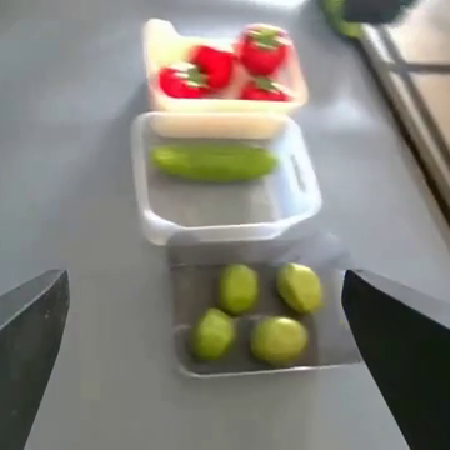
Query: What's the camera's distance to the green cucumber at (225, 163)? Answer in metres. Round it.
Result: 0.50 metres
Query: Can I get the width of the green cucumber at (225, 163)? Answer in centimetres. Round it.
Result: 4 centimetres
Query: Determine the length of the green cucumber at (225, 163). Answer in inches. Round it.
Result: 6 inches
